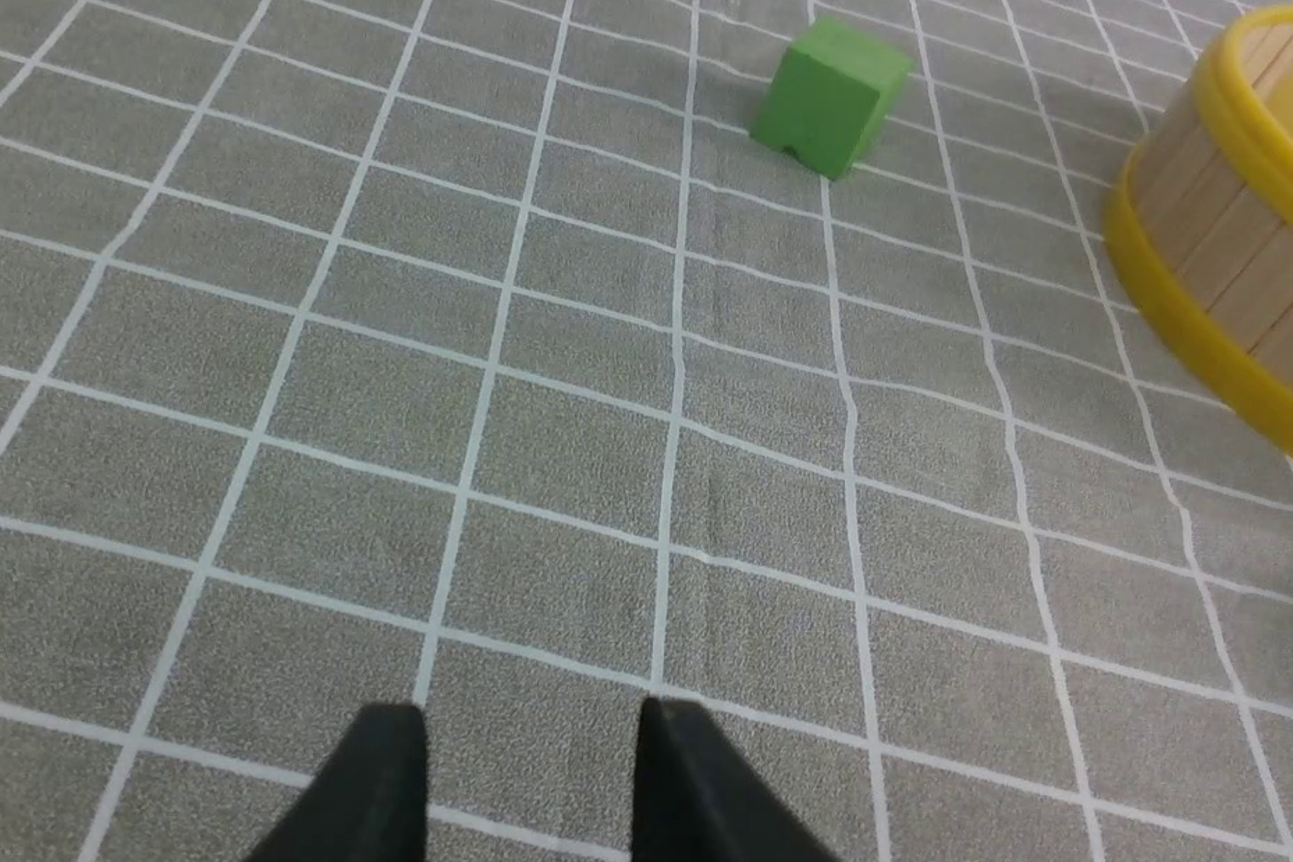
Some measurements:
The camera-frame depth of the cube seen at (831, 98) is 40.6 cm.
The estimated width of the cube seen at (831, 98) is 3.8 cm.
